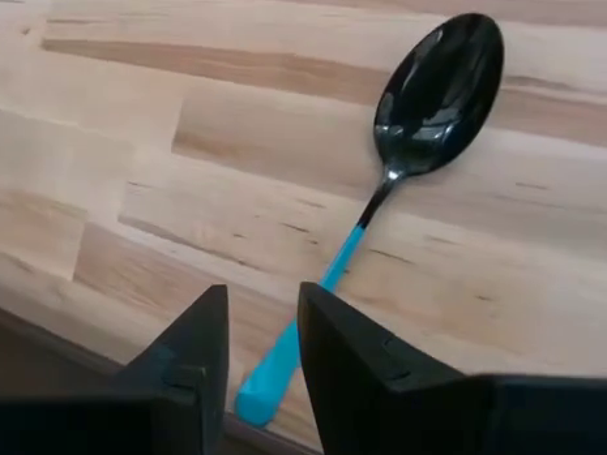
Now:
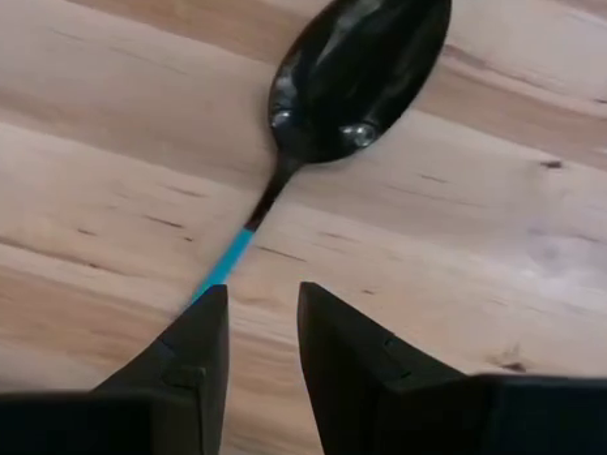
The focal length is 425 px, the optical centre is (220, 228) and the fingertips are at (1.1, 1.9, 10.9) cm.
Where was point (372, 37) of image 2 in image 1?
[440, 64]
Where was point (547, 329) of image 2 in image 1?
out of view
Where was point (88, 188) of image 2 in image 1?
[242, 202]
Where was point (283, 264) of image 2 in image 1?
[394, 265]
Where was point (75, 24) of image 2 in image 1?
[246, 96]
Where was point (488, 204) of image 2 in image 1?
[606, 209]
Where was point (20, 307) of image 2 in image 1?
[185, 294]
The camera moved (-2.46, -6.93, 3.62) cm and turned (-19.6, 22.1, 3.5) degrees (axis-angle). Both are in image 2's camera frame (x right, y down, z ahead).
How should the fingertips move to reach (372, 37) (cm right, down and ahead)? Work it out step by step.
In image 1: (440, 64)
Lens distortion: small
Corrected for the turn = (440, 64) rotated by (19.6, -22.1, -3.5) degrees = (267, -113)
Shift in y = -113 − 37 = -150 px
Pixels from centre = -113 − 228 = -341 px
Depth = (focal length × move down − pixels from centre × move ahead) / shift = (425 × (-6.93) − (-341) × 3.62) / (-150) = (-2945.25 − (-1234.42)) / (-150) = -1710.83 / (-150) = 11.4 cm
Right of the camera = (x − centre x) × depth / focal length = (372 − 220) × 11.4 / 425 = 4.1 cm
Down from the camera = (y − centre y) × depth / focal length = (37 − 228) × 11.4 / 425 = -5.1 cm
From the fingertips = (right, down, depth) − fingertips = (4.1, -5.1, 11.4) − (1.1, 1.9, 10.9) = (3.0, -7.0, 0.5) cm
Would closing now pinch that exact spot? no
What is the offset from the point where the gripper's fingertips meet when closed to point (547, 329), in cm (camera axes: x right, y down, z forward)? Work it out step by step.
In image 1: out of view, so can't triangulate
Depth by eye ≈ 17.8 cm
Right of the camera ≈ 13.9 cm
Down from the camera ≈ 4.3 cm
From the fingertips = (right, down, depth) − fingertips = (13.9, 4.3, 17.8) − (1.1, 1.9, 10.9) = (12.8, 2.4, 6.9) cm
Would closing now pinch that exact spot? no
